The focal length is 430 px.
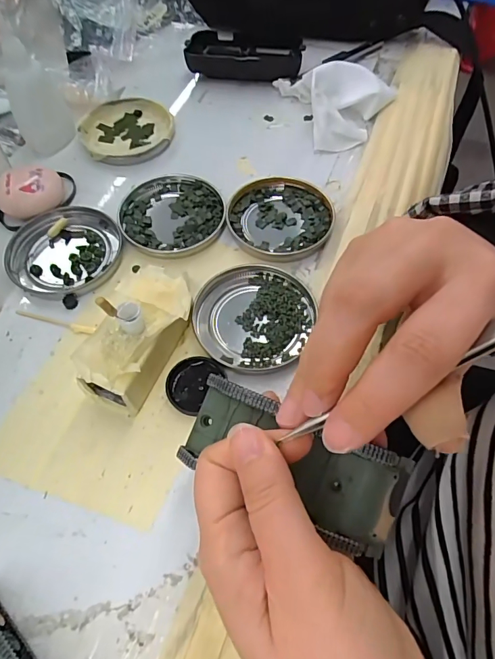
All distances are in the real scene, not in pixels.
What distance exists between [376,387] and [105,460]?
0.166 meters

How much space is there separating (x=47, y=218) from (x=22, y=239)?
2.4 cm

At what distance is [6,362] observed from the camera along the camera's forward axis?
0.886 ft

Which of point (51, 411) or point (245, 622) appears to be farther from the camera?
point (51, 411)

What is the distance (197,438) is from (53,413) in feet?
0.333

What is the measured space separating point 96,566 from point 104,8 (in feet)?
1.685

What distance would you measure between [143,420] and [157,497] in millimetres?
44

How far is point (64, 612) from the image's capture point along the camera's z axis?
20.5cm

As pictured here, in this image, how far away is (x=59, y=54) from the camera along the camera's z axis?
0.446 metres

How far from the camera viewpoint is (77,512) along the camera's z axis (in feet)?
0.741

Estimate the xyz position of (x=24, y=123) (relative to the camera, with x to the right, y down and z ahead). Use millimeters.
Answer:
(-183, -169, 353)

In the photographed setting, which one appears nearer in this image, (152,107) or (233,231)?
(233,231)

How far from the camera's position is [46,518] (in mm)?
224

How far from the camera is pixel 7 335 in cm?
28.0

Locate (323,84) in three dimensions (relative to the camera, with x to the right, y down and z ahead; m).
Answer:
(0.065, -0.208, 0.365)

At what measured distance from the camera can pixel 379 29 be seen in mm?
438

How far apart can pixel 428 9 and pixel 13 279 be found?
50.2cm

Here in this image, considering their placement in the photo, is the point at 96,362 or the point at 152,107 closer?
the point at 96,362

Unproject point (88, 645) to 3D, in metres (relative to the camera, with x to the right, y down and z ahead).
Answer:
(-0.073, 0.145, 0.197)

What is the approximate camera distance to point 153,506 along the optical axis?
22.8 cm

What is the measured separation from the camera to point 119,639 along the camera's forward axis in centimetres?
19.9

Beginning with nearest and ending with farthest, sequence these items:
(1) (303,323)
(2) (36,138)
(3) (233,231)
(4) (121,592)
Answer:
(4) (121,592)
(1) (303,323)
(3) (233,231)
(2) (36,138)

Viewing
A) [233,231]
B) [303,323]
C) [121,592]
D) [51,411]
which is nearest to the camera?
[121,592]
